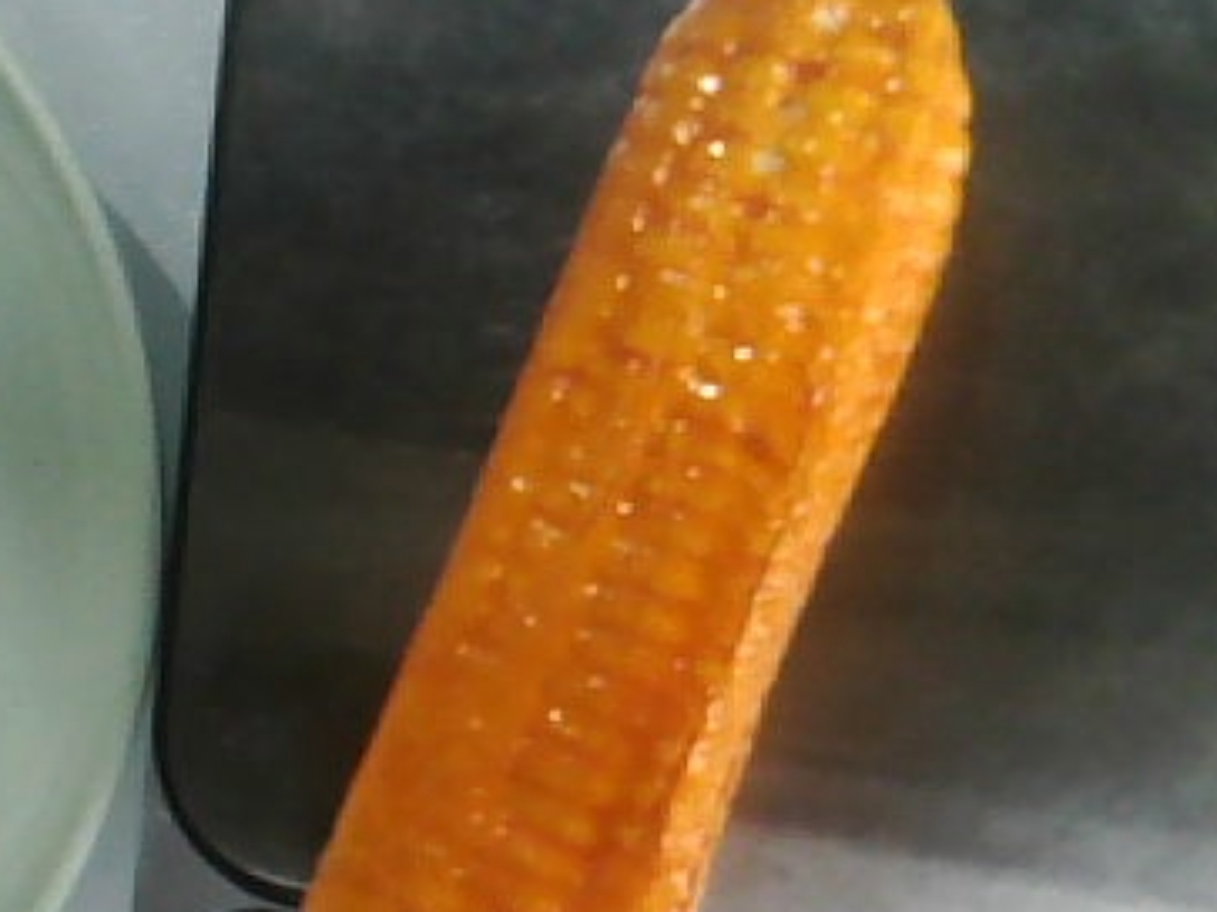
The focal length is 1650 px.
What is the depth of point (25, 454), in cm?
24.1
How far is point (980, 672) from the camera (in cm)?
19.5
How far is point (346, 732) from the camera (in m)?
0.206
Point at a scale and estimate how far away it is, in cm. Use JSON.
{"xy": [1037, 746], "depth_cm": 19.4}
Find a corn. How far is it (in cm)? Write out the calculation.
Pixel: (501, 906)
Opposite edges: (485, 471), (806, 590)
Span in pixels = √((806 − 485)² + (590 − 471)²) = 342 px
True span ≈ 3.4 cm
Distance = focal length × true span / span in pixels = 1650 × 3.4 / 342 = 16.4 cm
